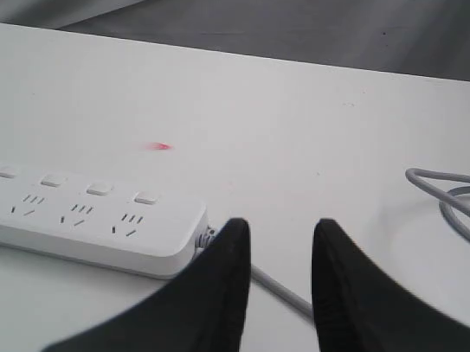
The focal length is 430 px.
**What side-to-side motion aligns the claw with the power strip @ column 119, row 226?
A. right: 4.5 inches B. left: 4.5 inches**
B

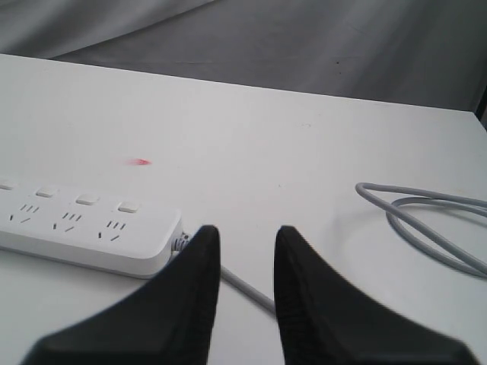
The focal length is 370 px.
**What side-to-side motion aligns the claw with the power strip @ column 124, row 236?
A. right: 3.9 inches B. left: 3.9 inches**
B

